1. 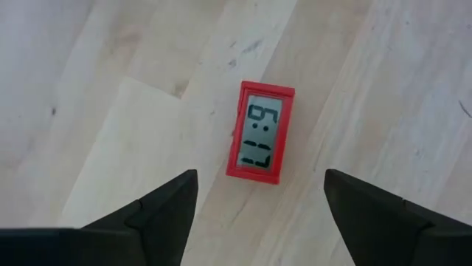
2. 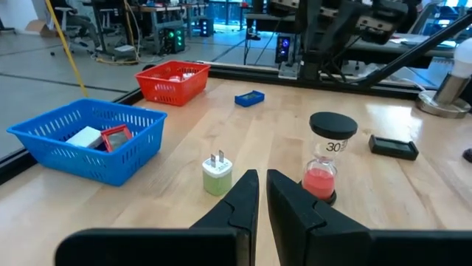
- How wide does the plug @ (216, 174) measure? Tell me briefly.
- Somewhere near 3.2 centimetres.
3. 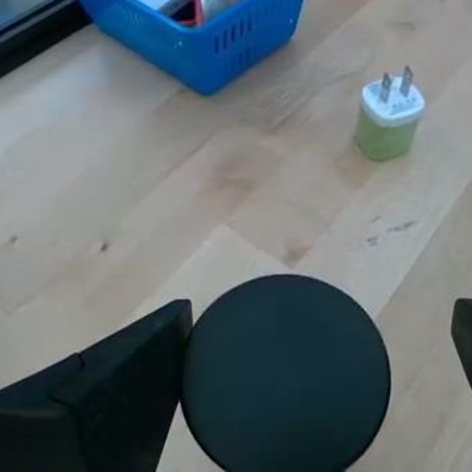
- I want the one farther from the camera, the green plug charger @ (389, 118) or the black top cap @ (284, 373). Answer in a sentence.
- The green plug charger is deeper.
